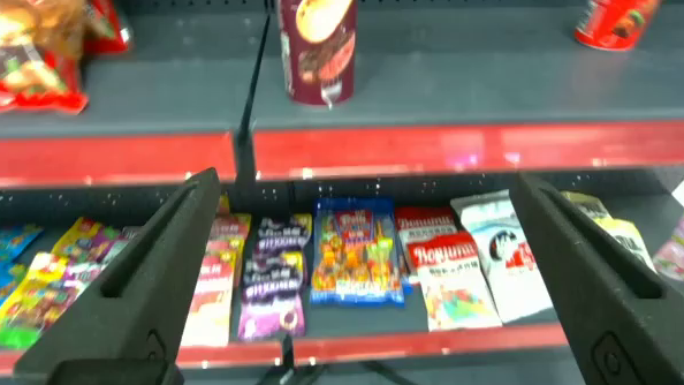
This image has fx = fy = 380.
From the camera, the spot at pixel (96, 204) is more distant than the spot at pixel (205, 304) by 151 millimetres.
